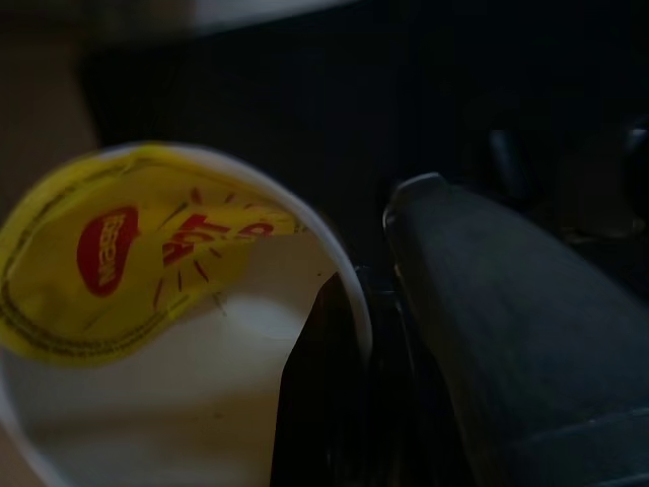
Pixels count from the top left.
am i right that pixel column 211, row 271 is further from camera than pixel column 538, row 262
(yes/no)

no

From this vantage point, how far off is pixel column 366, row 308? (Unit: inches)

roughly 3.0 inches

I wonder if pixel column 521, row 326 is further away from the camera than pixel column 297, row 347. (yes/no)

yes

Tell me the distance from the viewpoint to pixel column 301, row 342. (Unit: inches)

roughly 2.9 inches

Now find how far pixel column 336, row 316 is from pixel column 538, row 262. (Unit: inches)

roughly 4.1 inches

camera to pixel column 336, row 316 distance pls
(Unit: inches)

roughly 2.9 inches

